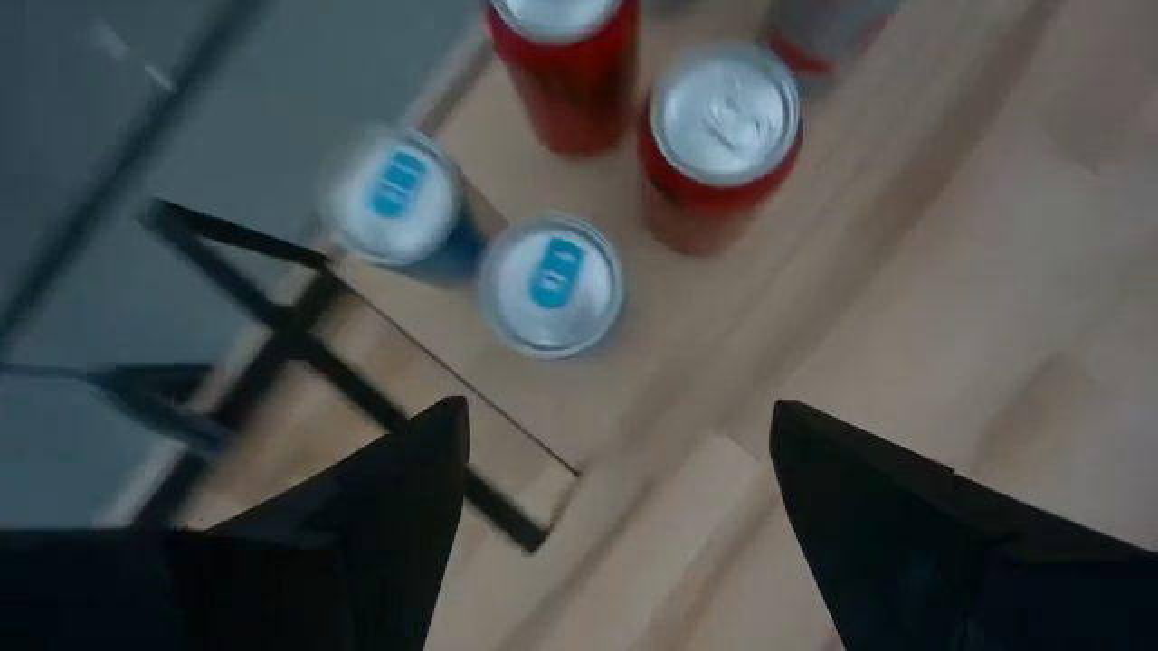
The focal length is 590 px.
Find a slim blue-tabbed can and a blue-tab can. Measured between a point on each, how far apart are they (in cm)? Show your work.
Slim blue-tabbed can: pixel (395, 210), depth ≈ 21.3 cm
Blue-tab can: pixel (552, 272), depth ≈ 20.2 cm
Difference across the image ≈ 6.2 cm
Depth difference = 21.3 - 20.2 = 1.1 cm
Total distance = √(difference across the image² + depth difference²) = √(6.2² + 1.1²) = 6.3 cm
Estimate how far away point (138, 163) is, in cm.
135.2
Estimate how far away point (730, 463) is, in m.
0.370
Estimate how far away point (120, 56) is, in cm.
136.9
